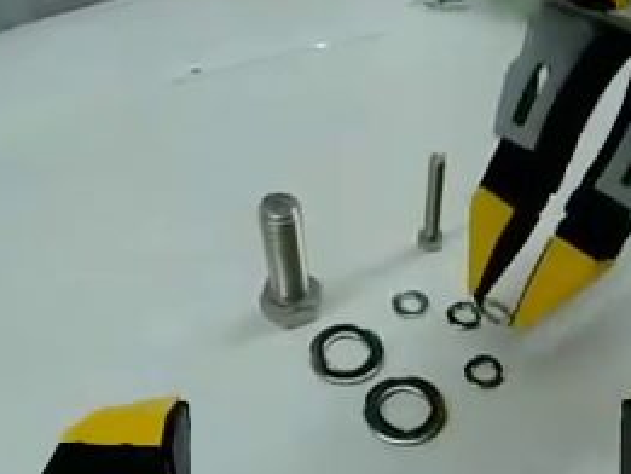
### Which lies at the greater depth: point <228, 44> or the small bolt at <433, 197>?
point <228, 44>

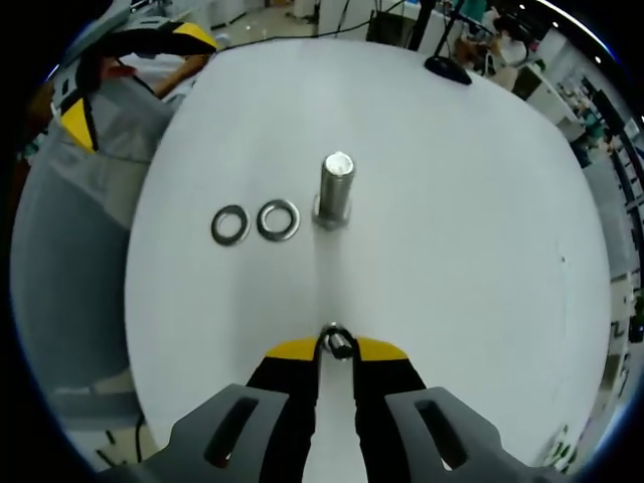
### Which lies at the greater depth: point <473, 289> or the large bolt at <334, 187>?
point <473, 289>

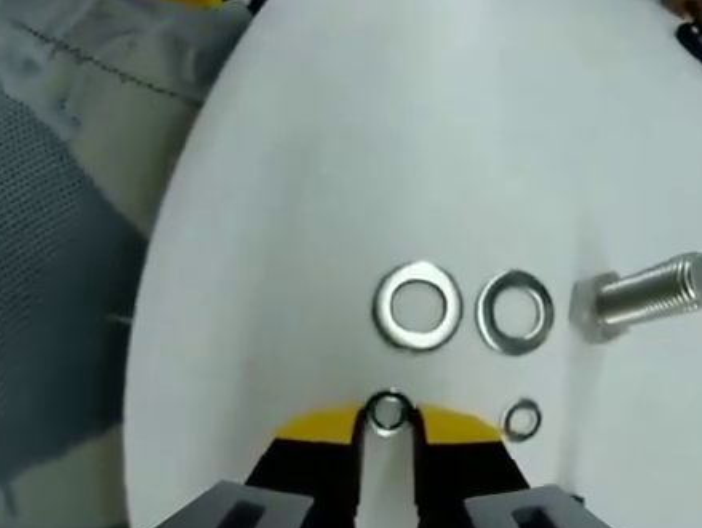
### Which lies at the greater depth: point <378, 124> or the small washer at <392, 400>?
point <378, 124>

